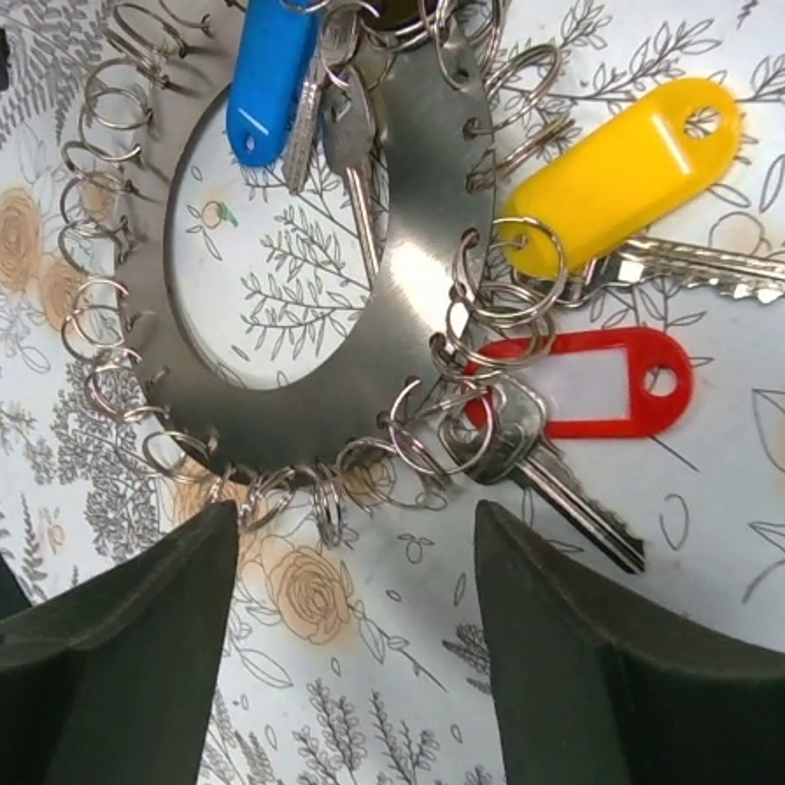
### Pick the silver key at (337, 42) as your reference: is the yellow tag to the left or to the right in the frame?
right

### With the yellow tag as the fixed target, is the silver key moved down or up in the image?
down

